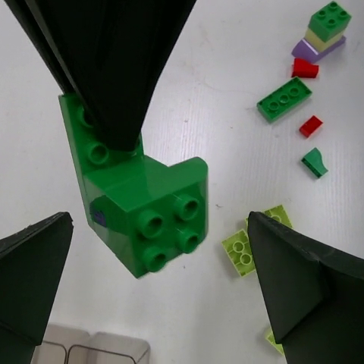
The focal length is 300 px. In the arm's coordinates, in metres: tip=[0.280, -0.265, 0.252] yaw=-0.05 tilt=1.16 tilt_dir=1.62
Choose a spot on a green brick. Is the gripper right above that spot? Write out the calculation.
Green brick: at (144, 204)
Where the gripper would land: (157, 218)
Gap right in the image ≈ 0.009 m (as if seen from straight overhead; perspective puts the point's pixel left of the landing spot)
Gap up in the image ≈ -0.003 m
Image right, in the arm's axes = (cos(yaw), sin(yaw)) = (cos(-0.05), sin(-0.05)) = (0.999, -0.050)
Image up, in the arm's axes = (-sin(yaw), cos(yaw)) = (0.050, 0.999)
Move = gap right × image right + gap up × image up = 0.009 × (0.999, -0.050) + (-0.003) × (0.050, 0.999) = (0.009, -0.003) m
Goal = tip + move = (0.280, -0.265) + (0.009, -0.003) = (0.289, -0.268) m
Distance to move = √(0.009² + (-0.003)²) = 0.009 m
Lined up (within 0.02 m)? 0.009 < 0.02, so yes
